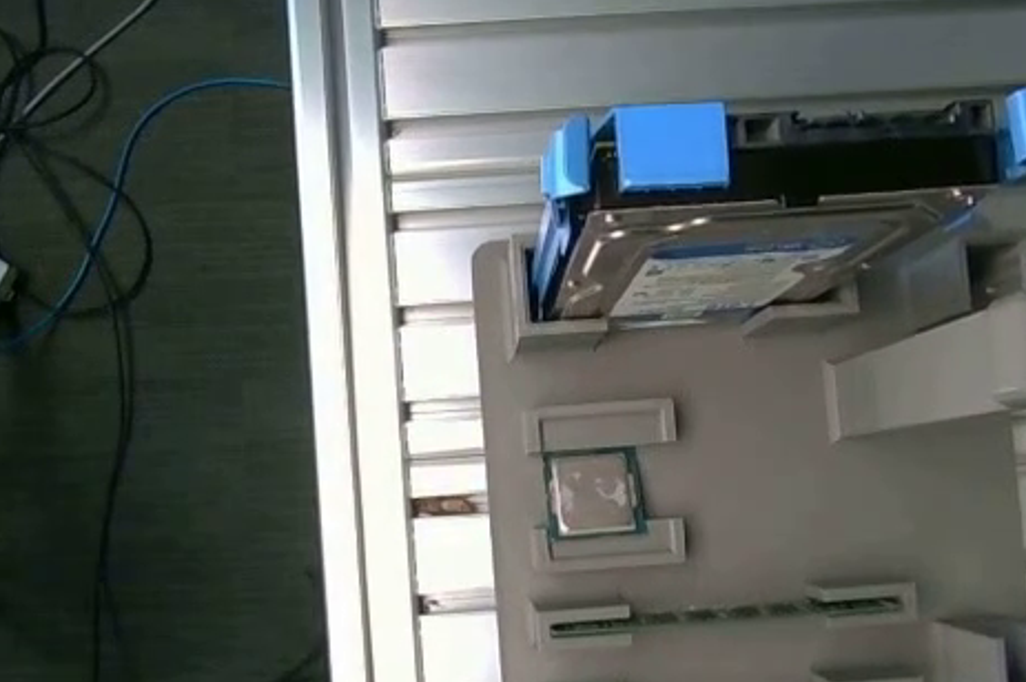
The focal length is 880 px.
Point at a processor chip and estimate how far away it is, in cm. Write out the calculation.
Position in the image: (594, 497)
Endpoints: (548, 497), (638, 490)
Size in the image = √((638 − 548)² + (497 − 490)²) = 90 px
True size ≈ 3.6 cm
Depth = focal length × true size ÷ size in the image = 880 × 3.6 ÷ 90 = 35.2 cm
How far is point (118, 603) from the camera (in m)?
1.178
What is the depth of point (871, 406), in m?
0.324
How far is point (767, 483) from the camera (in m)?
0.356
